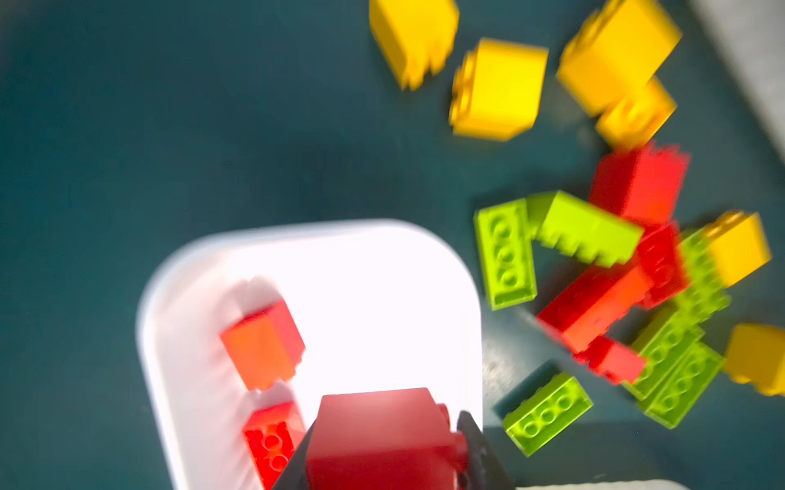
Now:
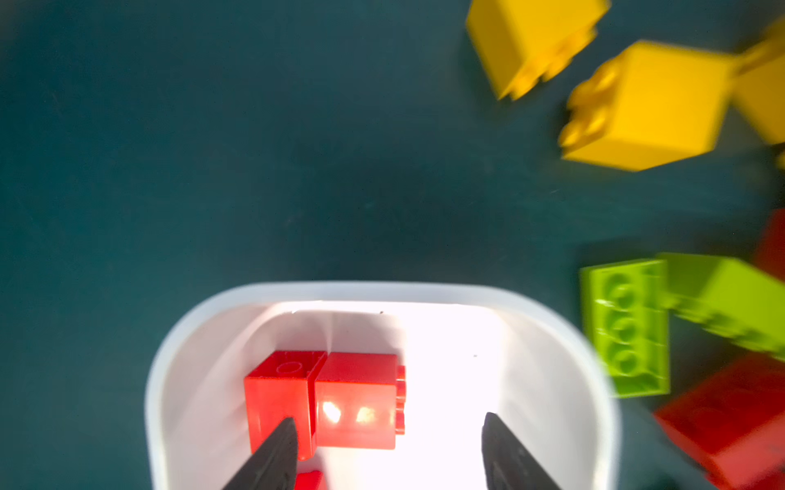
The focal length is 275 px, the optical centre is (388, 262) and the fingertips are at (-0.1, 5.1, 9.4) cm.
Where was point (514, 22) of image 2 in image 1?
[396, 28]
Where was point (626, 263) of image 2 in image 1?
[500, 205]
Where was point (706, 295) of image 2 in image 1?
[548, 218]
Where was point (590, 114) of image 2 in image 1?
[461, 97]
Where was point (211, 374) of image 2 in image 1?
[191, 325]
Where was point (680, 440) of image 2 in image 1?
[551, 331]
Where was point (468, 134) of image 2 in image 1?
[382, 117]
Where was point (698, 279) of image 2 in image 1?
[545, 209]
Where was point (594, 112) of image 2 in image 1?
[462, 95]
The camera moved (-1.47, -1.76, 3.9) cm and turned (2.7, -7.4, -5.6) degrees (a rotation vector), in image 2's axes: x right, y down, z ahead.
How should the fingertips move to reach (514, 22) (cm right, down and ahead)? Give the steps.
Same point in image 1: (396, 28)
Lens distortion: small
With the camera's turn undone = (396, 28) rotated by (-2.7, 7.4, 5.6) degrees = (453, 49)
Disparity in x = 453 - 514 = -61 px
Pixels from centre = 453 - 388 = 65 px
Depth = (focal length × move right - pixels from centre × move ahead) / disparity = (275 × (-1.47) - 65 × 3.9) / (-61) = (-404.25 - 253.5) / (-61) = -657.75 / (-61) = 10.8 cm
Right of the camera ≈ 5.0 cm
Down from the camera ≈ -8.9 cm
Offset = (right, down, depth) - fingertips = (5.0, -8.9, 10.8) - (-0.1, 5.1, 9.4) = (5.1, -14.0, 1.4) cm
If I closed now, would that point be between the fingertips? no
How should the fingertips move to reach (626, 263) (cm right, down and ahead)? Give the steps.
Same point in image 1: (500, 205)
Lens distortion: small
With the camera's turn undone = (500, 205) rotated by (-2.7, 7.4, 5.6) degrees = (548, 229)
Disparity in x = 548 - 626 = -78 px
Pixels from centre = 548 - 388 = 160 px
Depth = (focal length × move right - pixels from centre × move ahead) / disparity = (275 × (-1.47) - 160 × 3.9) / (-78) = (-404.25 - 624) / (-78) = -1028.25 / (-78) = 13.2 cm
Right of the camera = (x - centre x) × depth / focal length = (626 - 388) × 13.2 / 275 = 11.4 cm
Down from the camera = (y - centre y) × depth / focal length = (263 - 262) × 13.2 / 275 = 0.0 cm
Offset = (right, down, depth) - fingertips = (11.4, 0.0, 13.2) - (-0.1, 5.1, 9.4) = (11.5, -5.1, 3.8) cm
If I closed now, would that point be between the fingertips? no
